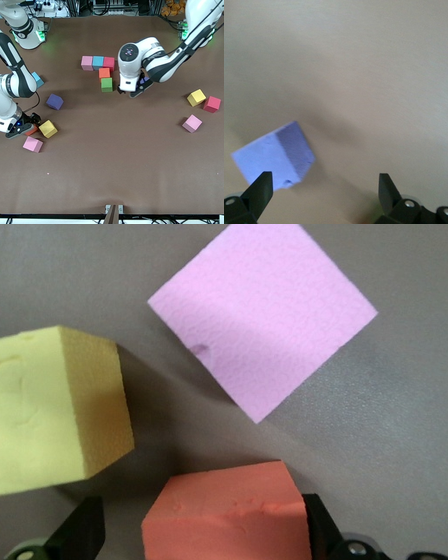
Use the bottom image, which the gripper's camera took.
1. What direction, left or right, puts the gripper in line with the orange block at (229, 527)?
My answer: right.
